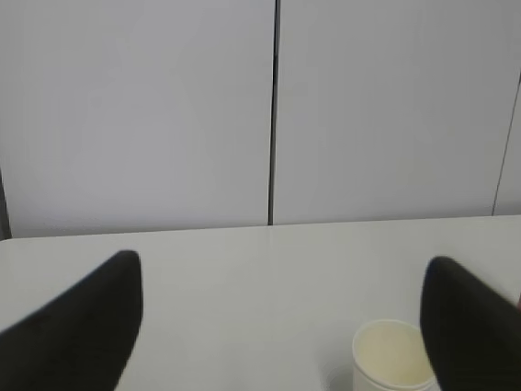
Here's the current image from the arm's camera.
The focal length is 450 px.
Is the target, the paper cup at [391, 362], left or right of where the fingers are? right
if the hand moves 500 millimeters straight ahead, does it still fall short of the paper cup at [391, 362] no
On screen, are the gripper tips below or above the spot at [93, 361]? above
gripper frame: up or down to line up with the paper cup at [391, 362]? down
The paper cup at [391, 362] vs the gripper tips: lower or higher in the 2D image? lower
